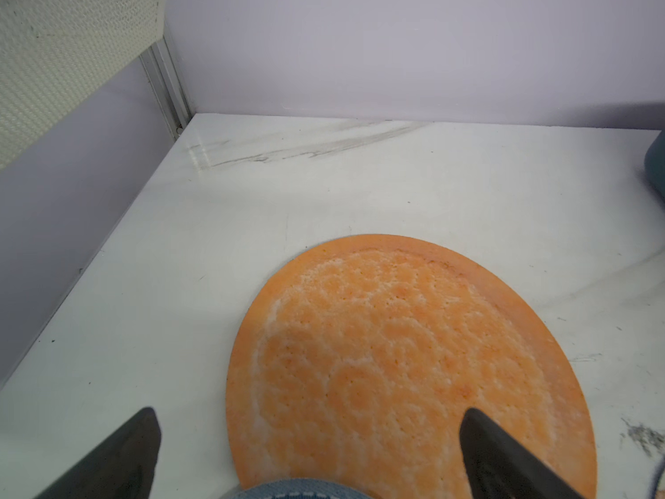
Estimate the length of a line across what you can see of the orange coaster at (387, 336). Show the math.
Physical span ≈ 21.4 cm
Edge pixels: (227, 380), (576, 380)
Apparent span = 576 − 227 = 349 px
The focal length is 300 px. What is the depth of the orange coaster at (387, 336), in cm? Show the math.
Depth = focal length × physical span ÷ apparent span = 300 × 21.4 ÷ 349 = 18.4 cm
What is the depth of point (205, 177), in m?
0.320
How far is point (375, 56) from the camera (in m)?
0.351
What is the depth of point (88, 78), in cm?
16.0
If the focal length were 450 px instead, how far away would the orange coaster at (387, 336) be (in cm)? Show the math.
Depth = focal length × physical span ÷ apparent span = 450 × 21.4 ÷ 349 = 27.6 cm
